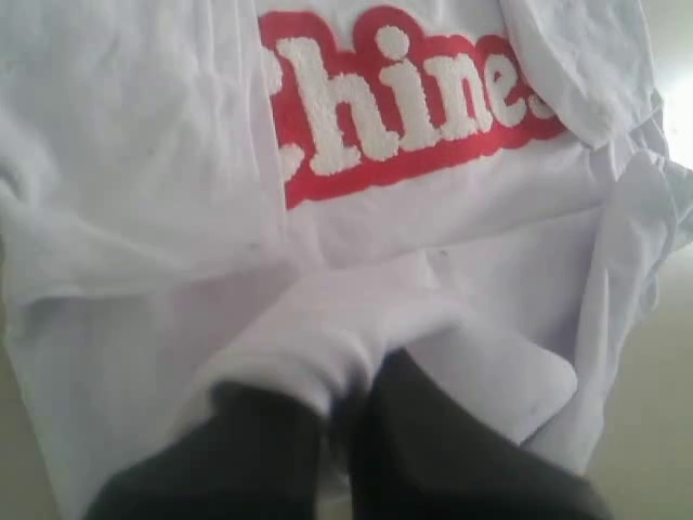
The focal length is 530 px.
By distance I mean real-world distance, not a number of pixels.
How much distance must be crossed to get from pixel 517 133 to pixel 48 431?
276 mm

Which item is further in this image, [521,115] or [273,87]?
[521,115]

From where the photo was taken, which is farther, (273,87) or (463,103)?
(463,103)

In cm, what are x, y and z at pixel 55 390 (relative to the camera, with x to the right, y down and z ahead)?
(-9.7, 5.2, 18.2)

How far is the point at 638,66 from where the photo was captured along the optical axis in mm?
366

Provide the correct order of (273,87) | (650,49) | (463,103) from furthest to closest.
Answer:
1. (650,49)
2. (463,103)
3. (273,87)

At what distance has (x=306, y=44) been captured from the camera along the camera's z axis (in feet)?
0.80

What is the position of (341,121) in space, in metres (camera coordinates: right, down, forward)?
(-0.001, -0.053, 0.247)

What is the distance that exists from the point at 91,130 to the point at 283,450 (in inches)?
6.12

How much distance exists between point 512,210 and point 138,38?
0.22m

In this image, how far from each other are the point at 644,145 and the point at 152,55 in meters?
0.35

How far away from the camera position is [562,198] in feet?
1.10

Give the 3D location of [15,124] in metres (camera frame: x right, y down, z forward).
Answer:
(-0.107, -0.036, 0.176)

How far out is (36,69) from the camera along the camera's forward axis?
0.18 m

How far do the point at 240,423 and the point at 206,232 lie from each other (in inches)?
5.01

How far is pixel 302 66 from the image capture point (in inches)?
9.45

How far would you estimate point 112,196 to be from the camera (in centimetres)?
18.0

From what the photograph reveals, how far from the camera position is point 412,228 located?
26.7 cm

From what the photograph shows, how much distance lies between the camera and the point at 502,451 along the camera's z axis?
0.214 ft

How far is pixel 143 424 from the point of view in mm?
191

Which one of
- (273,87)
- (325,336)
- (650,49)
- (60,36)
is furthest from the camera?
(650,49)

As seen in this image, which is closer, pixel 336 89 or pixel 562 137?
pixel 336 89

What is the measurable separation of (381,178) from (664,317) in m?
0.26
